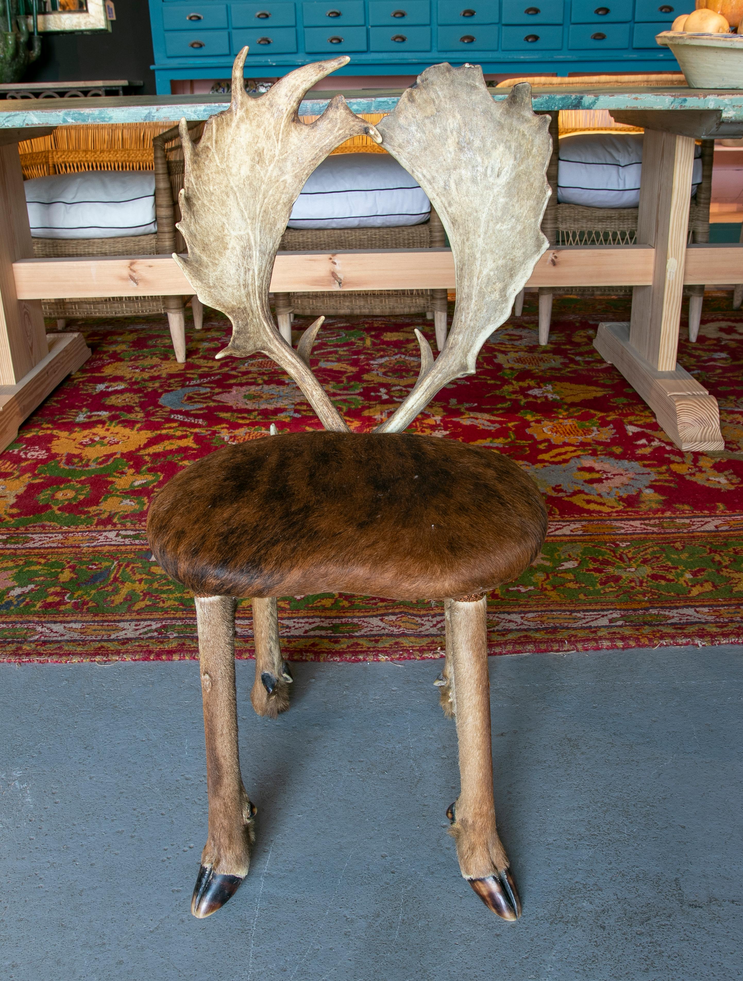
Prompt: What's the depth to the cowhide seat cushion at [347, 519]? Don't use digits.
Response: five feet

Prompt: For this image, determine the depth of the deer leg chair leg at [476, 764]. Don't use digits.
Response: five feet

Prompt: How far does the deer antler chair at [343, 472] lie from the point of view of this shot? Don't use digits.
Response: five feet

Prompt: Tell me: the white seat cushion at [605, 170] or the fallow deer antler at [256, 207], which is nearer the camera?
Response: the fallow deer antler

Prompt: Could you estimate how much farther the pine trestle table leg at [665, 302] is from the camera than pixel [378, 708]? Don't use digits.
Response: three feet

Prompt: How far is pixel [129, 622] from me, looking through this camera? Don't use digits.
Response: six feet

